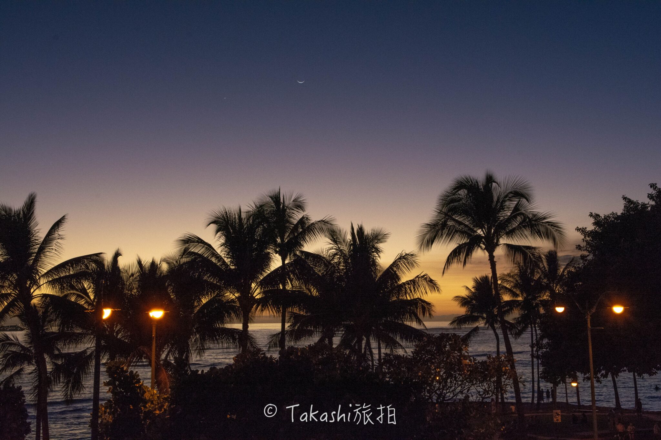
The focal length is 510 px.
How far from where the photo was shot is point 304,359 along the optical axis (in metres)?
12.5

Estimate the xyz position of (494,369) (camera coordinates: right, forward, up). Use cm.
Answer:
(545, 1702, -496)

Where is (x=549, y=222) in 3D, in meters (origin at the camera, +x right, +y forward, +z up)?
(10.52, 24.72, -0.12)

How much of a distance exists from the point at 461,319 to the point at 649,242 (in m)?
33.7

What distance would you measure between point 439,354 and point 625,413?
30.2 metres

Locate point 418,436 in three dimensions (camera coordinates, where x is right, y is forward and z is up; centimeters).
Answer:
(193, 1133, -479)

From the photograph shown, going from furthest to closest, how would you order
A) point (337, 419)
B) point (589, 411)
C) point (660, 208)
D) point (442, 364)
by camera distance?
point (589, 411) → point (660, 208) → point (442, 364) → point (337, 419)

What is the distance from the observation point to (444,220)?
26.0 m

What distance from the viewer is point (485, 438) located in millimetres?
12414

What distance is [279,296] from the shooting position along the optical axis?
2489 centimetres

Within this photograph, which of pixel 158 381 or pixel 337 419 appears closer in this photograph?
pixel 337 419

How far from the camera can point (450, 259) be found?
2603cm

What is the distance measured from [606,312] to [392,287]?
9332 mm

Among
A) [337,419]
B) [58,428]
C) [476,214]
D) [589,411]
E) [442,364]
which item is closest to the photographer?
[337,419]

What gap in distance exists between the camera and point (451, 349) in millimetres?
17125

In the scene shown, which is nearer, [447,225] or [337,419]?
[337,419]

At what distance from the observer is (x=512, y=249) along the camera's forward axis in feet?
83.6

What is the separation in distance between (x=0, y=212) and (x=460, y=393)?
18.2 m

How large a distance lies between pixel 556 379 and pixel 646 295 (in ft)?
33.7

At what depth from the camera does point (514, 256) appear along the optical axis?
1003 inches

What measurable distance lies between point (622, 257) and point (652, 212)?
2524 millimetres

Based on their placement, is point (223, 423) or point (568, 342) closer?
point (223, 423)

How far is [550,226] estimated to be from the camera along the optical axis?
2470 cm
